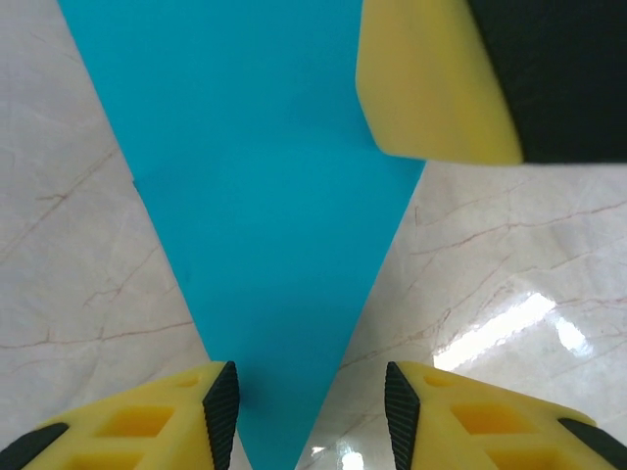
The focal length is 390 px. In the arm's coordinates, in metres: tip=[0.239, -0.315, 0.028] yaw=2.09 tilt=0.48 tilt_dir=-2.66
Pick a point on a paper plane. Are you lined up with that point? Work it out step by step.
Paper plane: at (265, 196)
Spot straight below the gripper: (310, 366)
Gap right in the picture ≈ -0.012 m
Gap up in the picture ≈ 0.047 m
Picture right, in the arm's axes = (cos(yaw), sin(yaw)) = (cos(2.09), sin(2.09)) = (-0.496, 0.868)
Picture up, in the arm's axes = (-sin(yaw), cos(yaw)) = (-0.868, -0.496)
Move = gap right × picture right + gap up × picture up = -0.012 × (-0.496, 0.868) + 0.047 × (-0.868, -0.496) = (-0.035, -0.034) m
Goal = tip + move = (0.239, -0.315) + (-0.035, -0.034) = (0.204, -0.349) m
Length of the move = √((-0.035)² + (-0.034)²) = 0.049 m
Lined up (within 0.02 m)? 0.049 ≥ 0.02, so no
